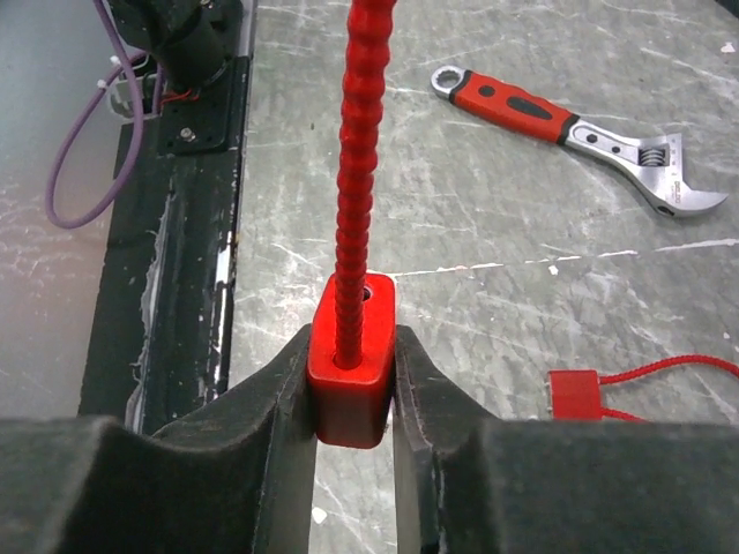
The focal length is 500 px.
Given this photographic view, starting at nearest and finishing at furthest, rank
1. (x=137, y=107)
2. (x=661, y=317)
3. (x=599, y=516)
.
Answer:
(x=599, y=516), (x=661, y=317), (x=137, y=107)

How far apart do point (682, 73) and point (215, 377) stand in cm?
46.5

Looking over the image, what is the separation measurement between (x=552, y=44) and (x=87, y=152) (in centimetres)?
46.2

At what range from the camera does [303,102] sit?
0.482 metres

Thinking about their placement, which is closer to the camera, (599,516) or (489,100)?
(599,516)

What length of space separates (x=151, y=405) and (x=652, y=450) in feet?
1.362

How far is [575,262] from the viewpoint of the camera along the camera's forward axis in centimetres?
37.6

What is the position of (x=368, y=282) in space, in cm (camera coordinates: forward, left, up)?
(12.2, 0.0, -0.1)

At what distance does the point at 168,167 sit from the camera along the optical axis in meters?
0.473

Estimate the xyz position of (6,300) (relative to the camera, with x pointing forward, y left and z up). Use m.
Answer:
(0.452, 0.328, -0.021)

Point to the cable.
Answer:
(360,139)

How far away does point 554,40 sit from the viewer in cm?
45.6

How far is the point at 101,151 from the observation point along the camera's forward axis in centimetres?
49.8

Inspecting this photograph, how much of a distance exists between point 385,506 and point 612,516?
33.8 centimetres

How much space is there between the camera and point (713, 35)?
1.409ft

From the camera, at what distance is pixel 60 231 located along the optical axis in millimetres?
471

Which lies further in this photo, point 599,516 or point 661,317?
point 661,317

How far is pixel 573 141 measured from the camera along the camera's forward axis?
0.402 m
